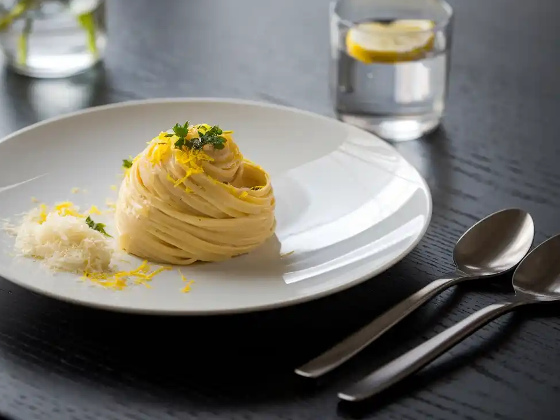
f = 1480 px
real distance the metal spoon at (471, 264) to the cheese shaving pile at (75, 246) ... 0.216 meters
farther object (the cheese shaving pile at (75, 246) | the clear glass vase at (49, 15)) ... The clear glass vase
spatial distance the clear glass vase at (49, 15) to the round ceramic plate at (300, 158) ... 0.243 meters
depth reading for the metal spoon at (471, 264) ... 0.810 meters
depth reading for the round ceramic plate at (300, 158) ... 0.900 meters
